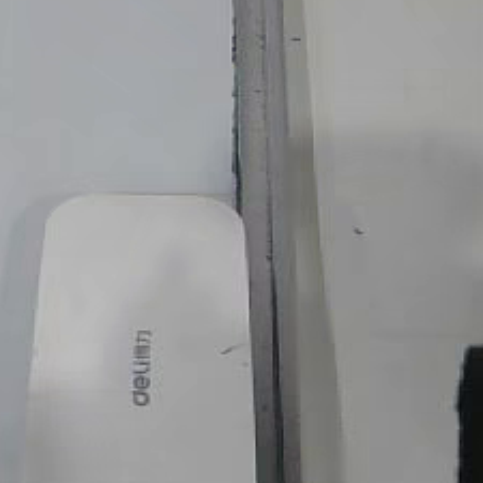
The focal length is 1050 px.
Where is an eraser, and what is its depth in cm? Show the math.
Location: (138, 417)
Edge pixels: (26, 419), (252, 419)
Apparent size = 252 − 26 = 226 px
Real size ≈ 5.9 cm
Depth = focal length × real size / apparent size = 1050 × 5.9 / 226 = 27.4 cm
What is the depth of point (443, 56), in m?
0.408
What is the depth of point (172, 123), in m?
0.376
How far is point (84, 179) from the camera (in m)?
0.360
